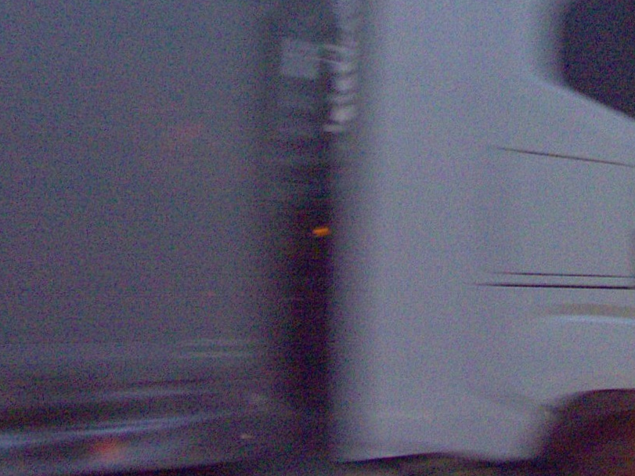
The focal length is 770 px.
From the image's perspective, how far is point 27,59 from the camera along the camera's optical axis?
2161 millimetres

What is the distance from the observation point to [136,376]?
2.19 metres

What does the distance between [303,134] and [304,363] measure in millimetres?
660

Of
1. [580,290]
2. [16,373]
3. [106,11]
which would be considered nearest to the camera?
[16,373]

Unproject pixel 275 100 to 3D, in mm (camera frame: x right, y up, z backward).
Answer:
(-112, 385, -2375)

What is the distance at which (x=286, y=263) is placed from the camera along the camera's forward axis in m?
2.36

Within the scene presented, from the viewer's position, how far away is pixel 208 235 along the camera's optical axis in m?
2.29

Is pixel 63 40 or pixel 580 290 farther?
pixel 580 290

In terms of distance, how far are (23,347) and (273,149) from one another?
0.84m

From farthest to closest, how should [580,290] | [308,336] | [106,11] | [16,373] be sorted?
[580,290], [308,336], [106,11], [16,373]

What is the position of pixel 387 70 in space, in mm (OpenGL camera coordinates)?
(224, 503, -2463)

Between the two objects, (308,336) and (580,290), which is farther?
(580,290)

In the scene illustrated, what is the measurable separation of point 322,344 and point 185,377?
1.36 ft

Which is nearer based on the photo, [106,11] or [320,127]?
[106,11]

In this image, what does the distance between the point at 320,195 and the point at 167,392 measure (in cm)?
71

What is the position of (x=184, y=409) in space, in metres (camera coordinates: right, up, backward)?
(-0.36, -0.46, -2.22)

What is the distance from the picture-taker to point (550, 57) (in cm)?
253

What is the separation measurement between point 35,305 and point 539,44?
1.64 meters

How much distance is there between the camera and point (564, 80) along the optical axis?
255cm

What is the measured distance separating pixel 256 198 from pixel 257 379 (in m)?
0.51

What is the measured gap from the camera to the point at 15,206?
213 centimetres

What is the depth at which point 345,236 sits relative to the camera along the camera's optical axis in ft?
7.93

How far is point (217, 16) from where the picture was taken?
229cm
